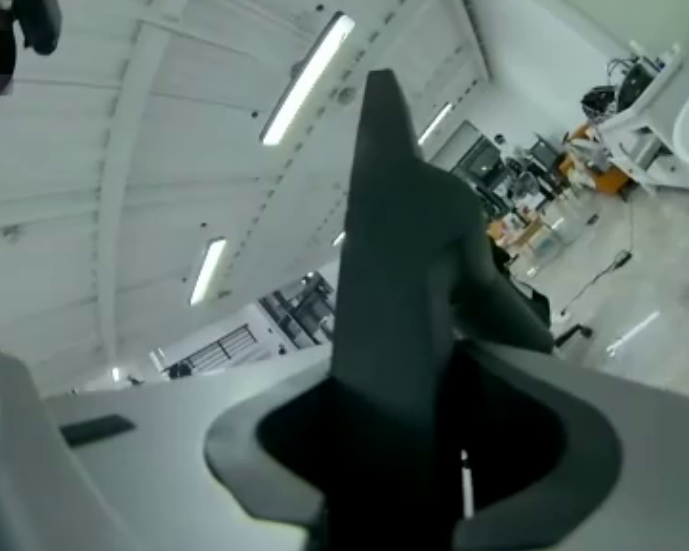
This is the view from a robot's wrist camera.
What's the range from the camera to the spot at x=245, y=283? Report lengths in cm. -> Roughly 509.4 centimetres
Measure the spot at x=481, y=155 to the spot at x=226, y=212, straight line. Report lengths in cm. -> Roughly 398.3 centimetres
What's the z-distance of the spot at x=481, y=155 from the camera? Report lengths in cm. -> Roughly 418.3 centimetres
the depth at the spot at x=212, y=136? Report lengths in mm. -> Roughly 2177 millimetres
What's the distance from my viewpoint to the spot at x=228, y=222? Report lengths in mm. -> Roughly 3364 millimetres
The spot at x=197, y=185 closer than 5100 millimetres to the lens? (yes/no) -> Yes
